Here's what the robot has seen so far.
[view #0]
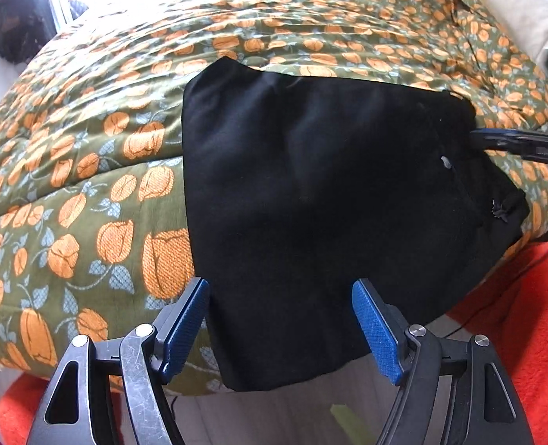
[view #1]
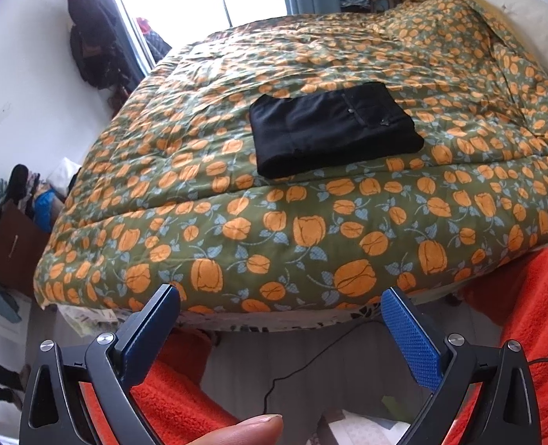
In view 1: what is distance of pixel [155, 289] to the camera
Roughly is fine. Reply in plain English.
Pixel [155, 289] sits about 31 centimeters away.
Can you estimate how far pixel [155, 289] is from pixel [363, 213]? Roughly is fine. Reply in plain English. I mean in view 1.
Somewhere around 32 centimeters.
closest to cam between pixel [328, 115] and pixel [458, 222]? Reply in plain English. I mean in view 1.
It looks like pixel [458, 222] is nearer.
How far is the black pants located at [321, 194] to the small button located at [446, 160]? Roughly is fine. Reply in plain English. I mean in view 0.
I get 12 centimeters.
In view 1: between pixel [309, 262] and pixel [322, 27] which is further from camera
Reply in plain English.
Pixel [322, 27] is deeper.
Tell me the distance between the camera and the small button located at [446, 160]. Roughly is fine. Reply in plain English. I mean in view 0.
That's 16 centimeters.
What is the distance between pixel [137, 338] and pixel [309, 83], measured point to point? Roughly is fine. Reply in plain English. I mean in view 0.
Straight line: 20 centimeters.
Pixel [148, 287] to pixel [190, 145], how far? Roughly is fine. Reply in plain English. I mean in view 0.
Roughly 10 centimeters.
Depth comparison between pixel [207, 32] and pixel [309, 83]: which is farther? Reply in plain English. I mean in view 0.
Pixel [207, 32] is the farther one.
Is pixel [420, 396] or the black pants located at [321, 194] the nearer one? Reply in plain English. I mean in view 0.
Pixel [420, 396] is in front.
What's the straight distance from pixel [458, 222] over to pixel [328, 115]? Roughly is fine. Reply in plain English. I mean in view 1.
Around 30 centimeters, point to point.
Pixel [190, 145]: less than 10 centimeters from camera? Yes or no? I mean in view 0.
No.
